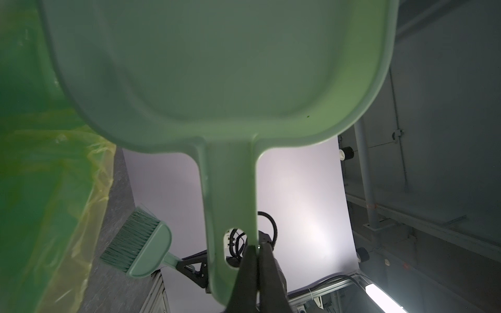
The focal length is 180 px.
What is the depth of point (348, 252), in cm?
92.1
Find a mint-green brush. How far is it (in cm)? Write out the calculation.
Pixel: (136, 252)
Edges: (119, 231), (165, 265)
Apparent span = √((165 - 119)² + (265 - 231)²) = 57 px
Actual span ≈ 12.6 cm
Depth = focal length · actual span / apparent span = 180 · 12.6 / 57 = 39.8 cm
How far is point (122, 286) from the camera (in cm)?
50.9
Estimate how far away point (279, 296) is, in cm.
6.3
